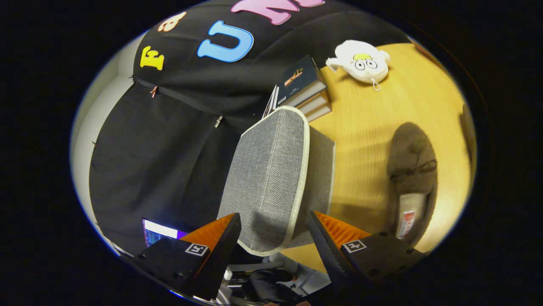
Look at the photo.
[request] What's the length of the vector from the wooden table near (x=365, y=127) to the grey fabric storage box near (x=324, y=170)? Give it in cm. Number only.
[reply] 15.4
[request] How far into the scene is the wooden table near (x=365, y=127), counting from the camera? Give it in cm. Number only.
[reply] 26.8
[request] Give the depth of the point at (x=378, y=80) relative to the camera. Give it in cm. Number only.
[reply] 22.9
[request] Measure how far the black cloth wall near (x=169, y=140) and the point at (x=322, y=130) are from each other. Give it in cm. Number only.
[reply] 103.8
[request] Is the camera closer to the grey fabric storage box near (x=324, y=170) than to the black cloth wall near (x=169, y=140)?
[reply] Yes
[request] When you look at this photo, can you tell me which of the two, the point at (x=167, y=194) or the point at (x=295, y=151), is positioned farther away from the camera that took it?
[reply] point at (x=167, y=194)
[request] Give me the range from the camera to the point at (x=322, y=130). Give it in cm. Number only.
[reply] 38.7
[request] How far into the scene is the point at (x=288, y=234), counting from the camera? Give it in cm. Number only.
[reply] 15.4
